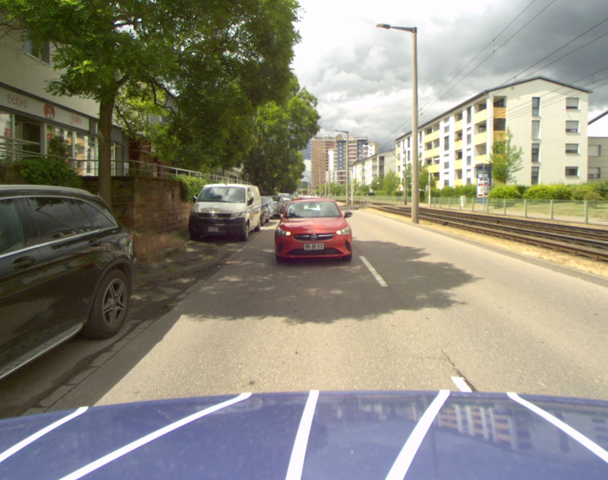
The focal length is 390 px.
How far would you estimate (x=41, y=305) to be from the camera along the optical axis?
3.29 meters

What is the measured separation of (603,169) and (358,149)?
30.0 m

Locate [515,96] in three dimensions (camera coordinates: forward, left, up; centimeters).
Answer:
(4290, -2493, 1685)

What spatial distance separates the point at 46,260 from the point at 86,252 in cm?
55

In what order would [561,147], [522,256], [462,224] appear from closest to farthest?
[522,256] < [462,224] < [561,147]

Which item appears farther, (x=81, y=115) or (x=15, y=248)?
(x=81, y=115)

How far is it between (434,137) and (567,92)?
2192cm

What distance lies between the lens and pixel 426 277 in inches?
295

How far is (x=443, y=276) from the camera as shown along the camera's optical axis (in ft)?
24.3

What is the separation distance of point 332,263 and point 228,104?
4.13m

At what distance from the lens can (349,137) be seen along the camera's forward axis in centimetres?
4900

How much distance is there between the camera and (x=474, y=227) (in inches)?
724

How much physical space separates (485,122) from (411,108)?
34.6 m

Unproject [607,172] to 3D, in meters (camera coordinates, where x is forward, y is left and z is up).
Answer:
(45.36, -37.14, 8.29)

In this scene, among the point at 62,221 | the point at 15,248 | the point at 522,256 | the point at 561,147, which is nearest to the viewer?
the point at 15,248

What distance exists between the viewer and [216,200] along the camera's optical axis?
46.8 ft

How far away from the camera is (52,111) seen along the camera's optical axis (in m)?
13.0

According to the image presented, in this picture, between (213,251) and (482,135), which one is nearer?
(213,251)

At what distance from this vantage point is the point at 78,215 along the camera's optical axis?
4.17 m

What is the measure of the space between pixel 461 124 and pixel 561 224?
3757 cm

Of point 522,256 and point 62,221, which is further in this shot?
point 522,256

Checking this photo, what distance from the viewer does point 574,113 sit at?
142ft

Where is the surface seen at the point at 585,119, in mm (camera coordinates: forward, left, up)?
(43304, -33400, 14260)
